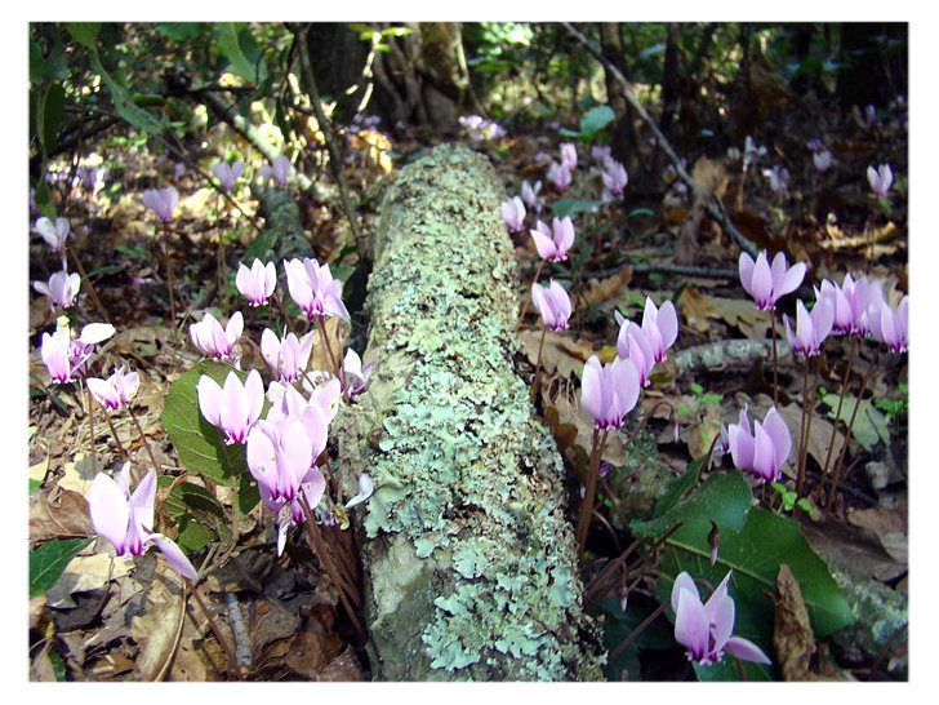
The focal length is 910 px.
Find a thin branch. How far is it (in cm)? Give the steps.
Pixel: (664, 143)
Endpoints: (569, 22), (755, 255)
Size in the image = √((755 − 569)² + (255 − 22)²) = 298 px
Physical size ≈ 20.6 cm
Depth = focal length × physical size ÷ size in the image = 910 × 20.6 ÷ 298 = 62.9 cm
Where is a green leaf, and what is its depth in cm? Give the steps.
Pixel: (762, 568)
Endpoints: (675, 535), (850, 607)
Size in the image = √((850 − 675)² + (607 − 535)²) = 189 px
Physical size ≈ 5.9 cm
Depth = focal length × physical size ÷ size in the image = 910 × 5.9 ÷ 189 = 28.4 cm
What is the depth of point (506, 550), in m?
0.28
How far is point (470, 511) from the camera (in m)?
0.29
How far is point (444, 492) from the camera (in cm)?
29.2
